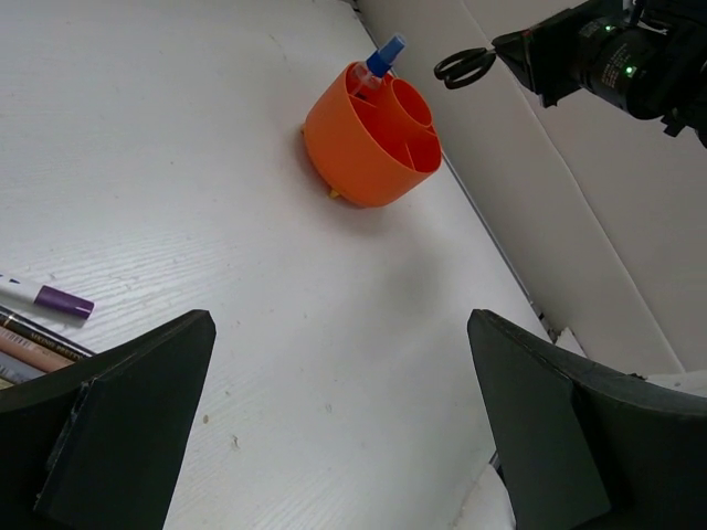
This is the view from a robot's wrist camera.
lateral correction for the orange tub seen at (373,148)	right
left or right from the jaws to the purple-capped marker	left
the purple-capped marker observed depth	0.254 m
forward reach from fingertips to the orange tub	0.281 m
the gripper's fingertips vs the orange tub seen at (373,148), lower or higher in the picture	lower
